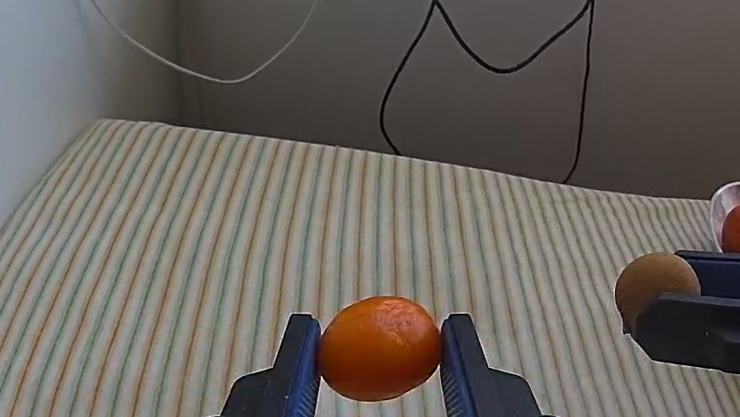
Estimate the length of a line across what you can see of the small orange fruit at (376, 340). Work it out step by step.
Actual size ≈ 2.3 cm
Edges: (369, 297), (386, 401)
Apparent size = √((386 - 369)² + (401 - 297)²) = 105 px
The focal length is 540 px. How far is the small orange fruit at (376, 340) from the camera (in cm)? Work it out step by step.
Distance = focal length × actual size / apparent size = 540 × 2.3 / 105 = 11.8 cm
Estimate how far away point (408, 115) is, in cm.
53.7
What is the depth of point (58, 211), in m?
0.259
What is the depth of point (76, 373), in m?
0.190
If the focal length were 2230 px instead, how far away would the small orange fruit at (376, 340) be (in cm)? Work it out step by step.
Distance = focal length × actual size / apparent size = 2230 × 2.3 / 105 = 48.8 cm
